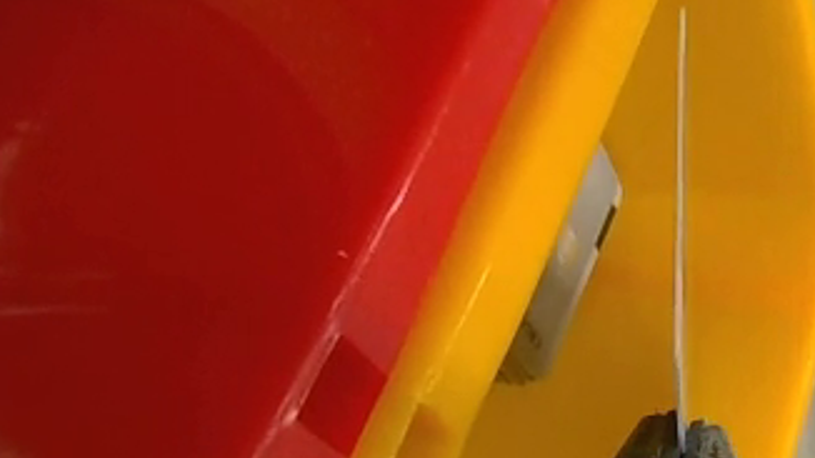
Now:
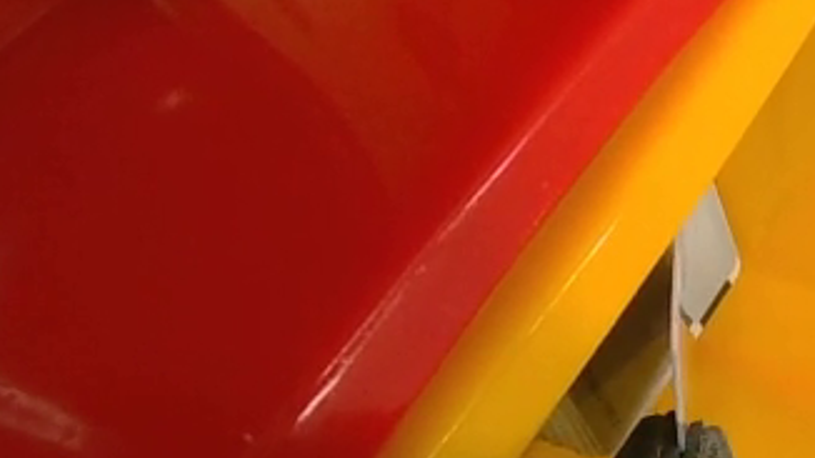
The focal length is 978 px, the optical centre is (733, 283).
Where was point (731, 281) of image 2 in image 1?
[616, 205]
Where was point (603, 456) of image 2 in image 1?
[533, 381]
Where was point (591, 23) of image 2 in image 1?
out of view
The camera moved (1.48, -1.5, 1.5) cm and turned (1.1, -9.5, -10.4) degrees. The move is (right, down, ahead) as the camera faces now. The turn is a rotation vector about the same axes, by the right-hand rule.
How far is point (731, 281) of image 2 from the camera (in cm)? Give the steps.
Same point in image 1: (616, 205)
Lens distortion: small
Corrected for the turn = (616, 205) rotated by (-1.1, 9.5, 10.4) degrees = (792, 219)
Parallax in y = 219 - 281 = -62 px
Pixels from centre = 219 - 283 = -64 px
Depth = (focal length * move down - pixels from centre * move ahead) / parallax = (978 * (-1.5) - (-64) * 1.5) / (-62) = (-1467 - (-96)) / (-62) = -1371 / (-62) = 22.1 cm
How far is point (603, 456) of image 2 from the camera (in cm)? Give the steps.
Same point in image 1: (533, 381)
Lens distortion: small
Corrected for the turn = (533, 381) rotated by (-1.1, 9.5, 10.4) degrees = (681, 375)
Parallax in y = 375 - 456 = -81 px
Pixels from centre = 375 - 283 = 92 px
Depth = (focal length * move down - pixels from centre * move ahead) / parallax = (978 * (-1.5) - 92 * 1.5) / (-81) = (-1467 - 138) / (-81) = -1605 / (-81) = 19.8 cm
